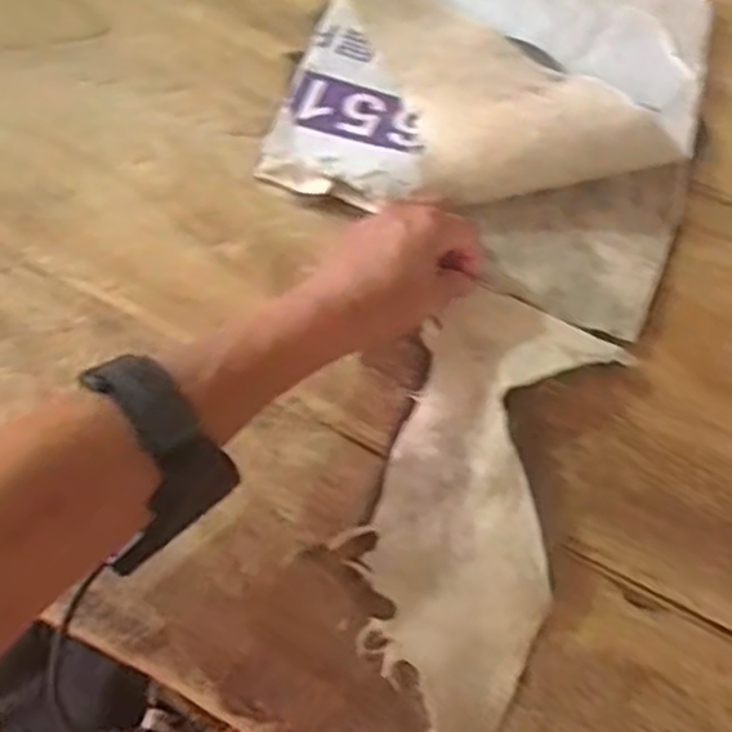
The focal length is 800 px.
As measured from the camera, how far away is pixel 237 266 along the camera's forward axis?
51.5cm

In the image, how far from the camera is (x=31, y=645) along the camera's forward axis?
1.270 metres

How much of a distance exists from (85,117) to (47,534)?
350 mm

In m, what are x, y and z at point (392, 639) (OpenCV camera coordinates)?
(0.014, 0.124, 0.407)

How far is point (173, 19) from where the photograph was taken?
59.9cm

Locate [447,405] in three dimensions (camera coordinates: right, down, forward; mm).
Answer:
(47, 19, 460)

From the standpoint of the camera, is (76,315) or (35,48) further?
(35,48)

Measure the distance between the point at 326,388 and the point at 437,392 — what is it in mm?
64

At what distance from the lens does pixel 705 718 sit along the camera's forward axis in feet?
1.360

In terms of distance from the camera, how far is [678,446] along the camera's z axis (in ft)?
1.509

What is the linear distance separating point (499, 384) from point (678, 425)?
0.110 metres

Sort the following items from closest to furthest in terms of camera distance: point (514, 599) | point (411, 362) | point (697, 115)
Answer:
point (514, 599) < point (411, 362) < point (697, 115)

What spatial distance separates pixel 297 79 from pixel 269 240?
5.10 inches

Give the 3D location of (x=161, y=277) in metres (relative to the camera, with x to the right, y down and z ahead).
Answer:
(-0.127, -0.058, 0.507)

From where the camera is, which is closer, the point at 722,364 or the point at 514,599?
the point at 514,599

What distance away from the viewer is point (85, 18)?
597mm

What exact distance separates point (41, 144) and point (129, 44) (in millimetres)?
109

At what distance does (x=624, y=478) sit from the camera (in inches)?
17.80

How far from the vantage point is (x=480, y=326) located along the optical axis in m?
0.480

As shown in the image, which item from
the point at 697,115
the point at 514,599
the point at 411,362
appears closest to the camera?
the point at 514,599

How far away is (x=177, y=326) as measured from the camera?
49.8 centimetres

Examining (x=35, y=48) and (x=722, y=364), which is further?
(x=35, y=48)
